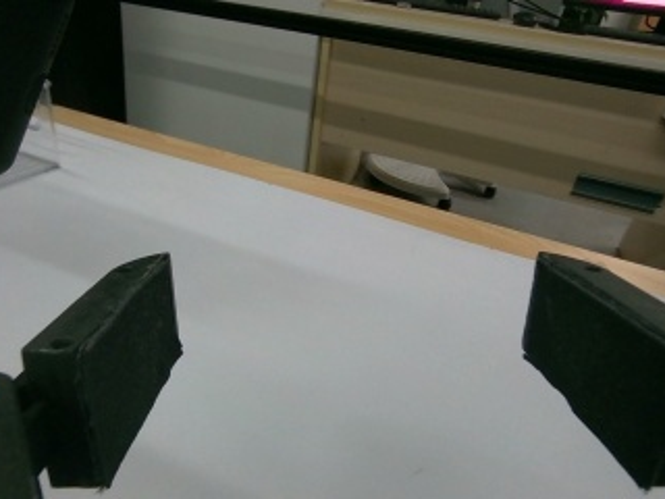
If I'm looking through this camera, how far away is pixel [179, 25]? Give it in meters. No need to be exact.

1.47

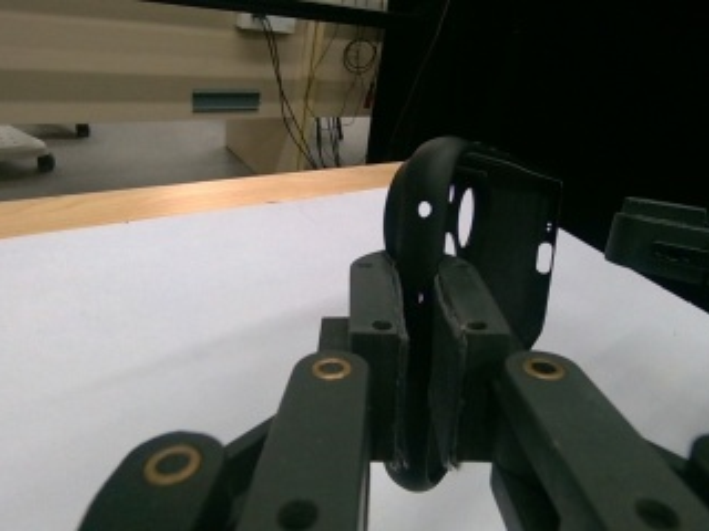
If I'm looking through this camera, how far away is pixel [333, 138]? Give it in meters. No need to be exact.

1.88

